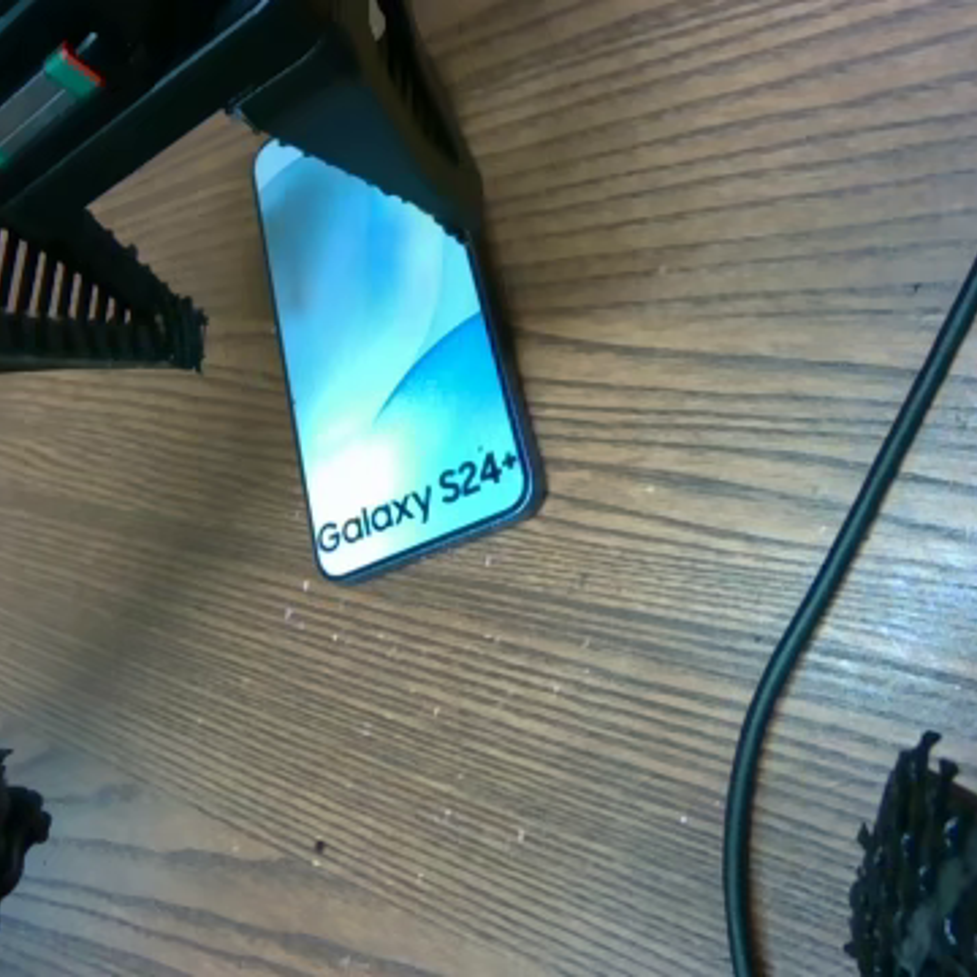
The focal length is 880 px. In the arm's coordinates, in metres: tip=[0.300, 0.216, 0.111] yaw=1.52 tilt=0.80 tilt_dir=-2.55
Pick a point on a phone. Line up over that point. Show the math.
Phone: pixel (408, 405)
Spot straight below the gripper: (735, 730)
Gap right in the picture ~ -0.086 m
Gap up in the picture ~ 0.086 m
Picture right, in the arm's axes = (cos(yaw), sin(yaw)) = (cos(1.52), sin(1.52)) = (0.051, 0.999)
Picture up, in the arm's axes = (-sin(yaw), cos(yaw)) = (-0.999, 0.051)
Move = gap right * picture right + gap up * picture up = -0.086 * (0.051, 0.999) + 0.086 * (-0.999, 0.051) = (-0.090, -0.082) m
New position = tip + move = (0.300, 0.216) + (-0.090, -0.082) = (0.210, 0.134) m
Distance to move = sqrt((-0.090)**2 + (-0.082)**2) = 0.122 m
Lined up already (within 0.02 m)? 0.122 >= 0.02, so no
